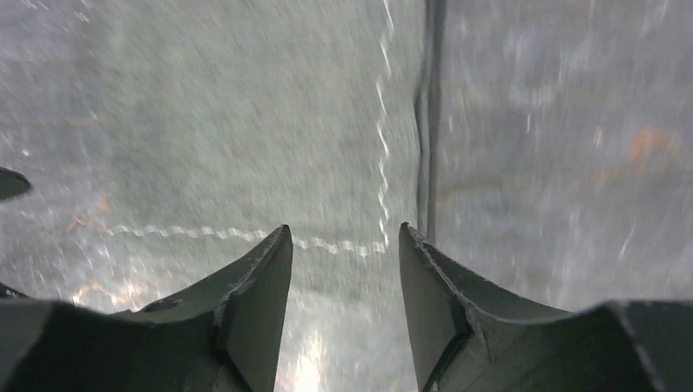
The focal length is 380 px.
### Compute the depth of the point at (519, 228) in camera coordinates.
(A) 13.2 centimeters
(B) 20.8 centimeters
B

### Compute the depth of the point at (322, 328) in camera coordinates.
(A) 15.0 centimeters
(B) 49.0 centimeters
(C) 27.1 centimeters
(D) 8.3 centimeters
C

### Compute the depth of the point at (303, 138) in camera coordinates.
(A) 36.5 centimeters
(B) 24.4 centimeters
B

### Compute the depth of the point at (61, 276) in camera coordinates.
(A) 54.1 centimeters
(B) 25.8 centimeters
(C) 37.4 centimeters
C

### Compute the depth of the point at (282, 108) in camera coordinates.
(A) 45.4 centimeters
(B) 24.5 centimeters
B

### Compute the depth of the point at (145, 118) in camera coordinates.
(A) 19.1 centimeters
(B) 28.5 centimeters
B

